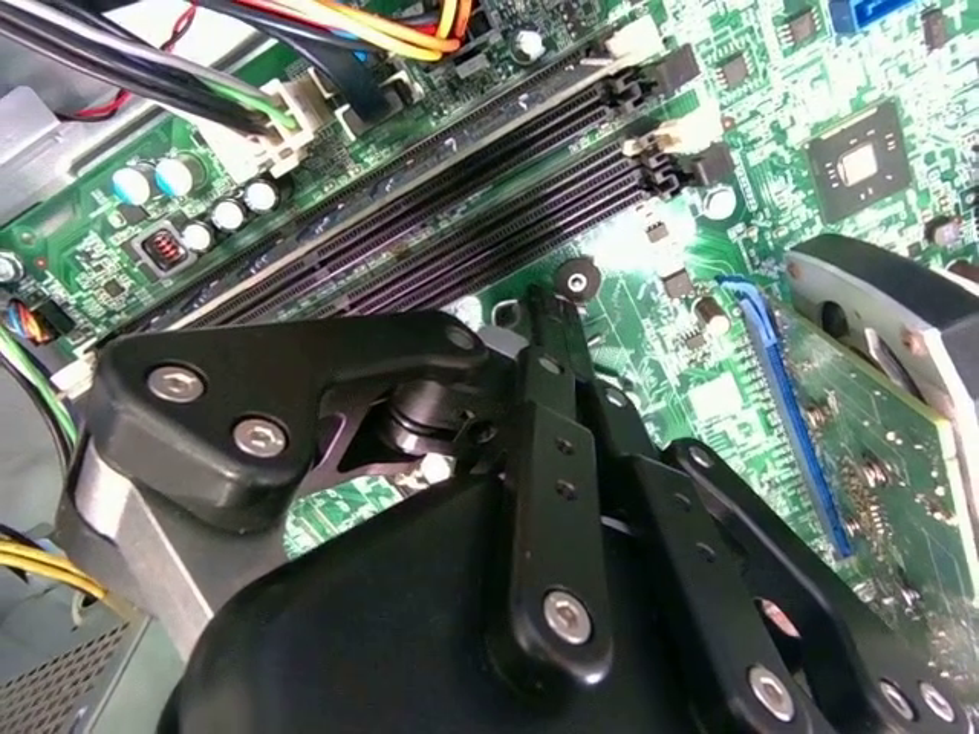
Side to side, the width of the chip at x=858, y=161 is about 2.2 centimetres.
